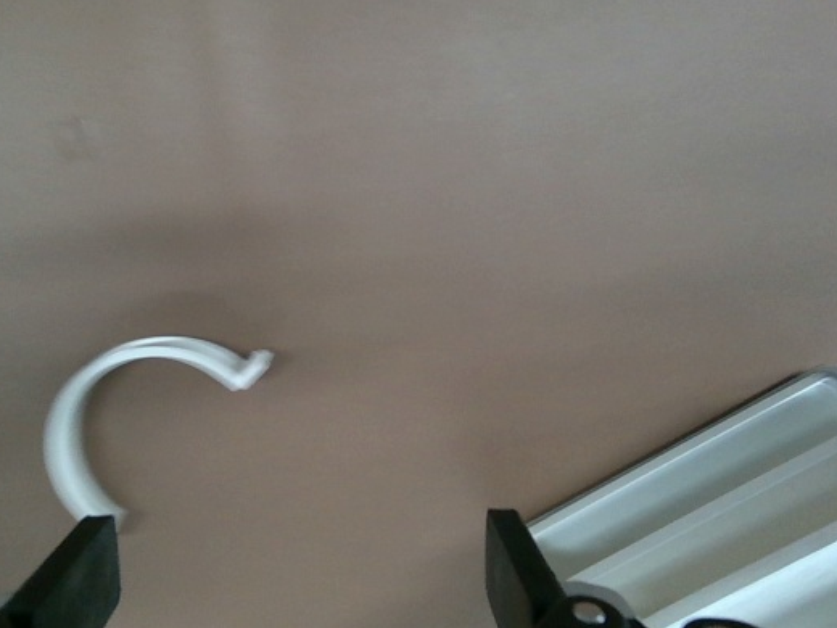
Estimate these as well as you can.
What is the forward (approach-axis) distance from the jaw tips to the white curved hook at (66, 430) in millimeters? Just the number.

279

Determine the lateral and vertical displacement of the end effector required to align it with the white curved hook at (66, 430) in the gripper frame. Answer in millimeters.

191 left, 65 down

